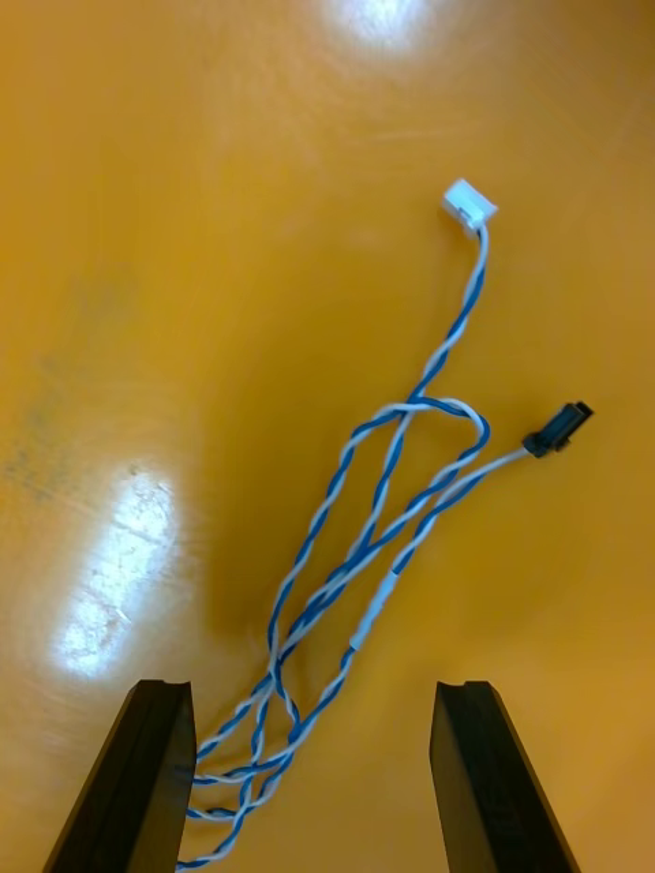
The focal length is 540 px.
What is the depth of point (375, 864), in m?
0.139
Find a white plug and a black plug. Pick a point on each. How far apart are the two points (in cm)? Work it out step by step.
White plug: pixel (468, 205), depth ≈ 9.1 cm
Black plug: pixel (560, 426), depth ≈ 9.5 cm
Difference in the image plane ≈ 4.1 cm
Depth difference = 9.5 - 9.1 = 0.4 cm
Straight-line distance = √(difference in the image plane² + depth difference²) = √(4.1² + 0.4²) = 4.1 cm
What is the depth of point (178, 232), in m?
0.097
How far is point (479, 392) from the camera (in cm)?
10.4
